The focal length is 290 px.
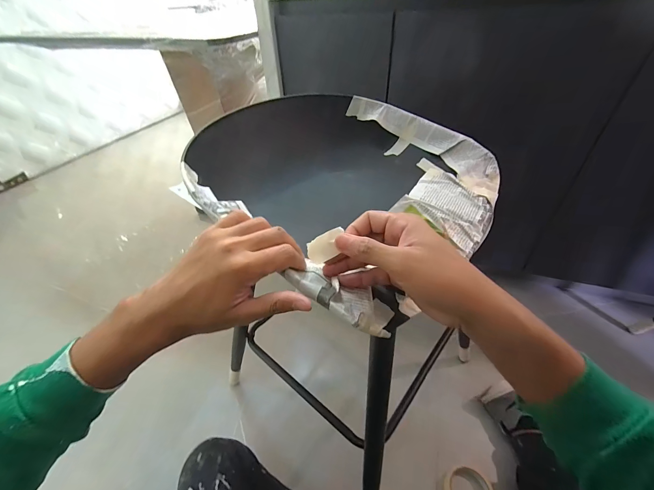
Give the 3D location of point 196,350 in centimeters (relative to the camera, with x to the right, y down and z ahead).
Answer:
(-36.7, 29.7, 80.9)

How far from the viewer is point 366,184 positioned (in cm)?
52.1

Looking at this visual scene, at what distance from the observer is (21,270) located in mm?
1363

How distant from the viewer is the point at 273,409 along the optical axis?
74.3cm

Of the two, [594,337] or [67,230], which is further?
[67,230]

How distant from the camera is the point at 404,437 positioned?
2.218 ft

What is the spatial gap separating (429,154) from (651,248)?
75.6 centimetres

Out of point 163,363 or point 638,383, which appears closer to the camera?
point 163,363

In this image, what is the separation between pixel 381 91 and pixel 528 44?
0.352 metres

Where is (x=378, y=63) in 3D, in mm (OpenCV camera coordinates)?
(125, -442, 701)

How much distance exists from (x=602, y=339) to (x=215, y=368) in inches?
48.24

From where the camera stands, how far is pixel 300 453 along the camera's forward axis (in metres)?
0.662

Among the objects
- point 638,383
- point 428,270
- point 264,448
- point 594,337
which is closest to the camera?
point 428,270

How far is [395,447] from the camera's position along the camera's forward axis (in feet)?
2.193

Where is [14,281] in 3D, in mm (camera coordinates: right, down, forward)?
(-1457, 170, 1342)

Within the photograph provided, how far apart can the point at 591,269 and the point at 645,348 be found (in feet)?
1.335

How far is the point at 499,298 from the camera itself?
0.213 meters

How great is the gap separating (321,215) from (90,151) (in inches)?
98.95

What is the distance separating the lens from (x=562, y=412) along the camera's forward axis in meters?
0.211

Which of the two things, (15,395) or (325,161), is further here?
(325,161)

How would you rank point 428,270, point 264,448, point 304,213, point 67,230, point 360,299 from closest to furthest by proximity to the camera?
1. point 428,270
2. point 360,299
3. point 304,213
4. point 264,448
5. point 67,230

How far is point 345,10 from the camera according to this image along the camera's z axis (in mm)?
627

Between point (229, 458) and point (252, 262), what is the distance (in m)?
0.531
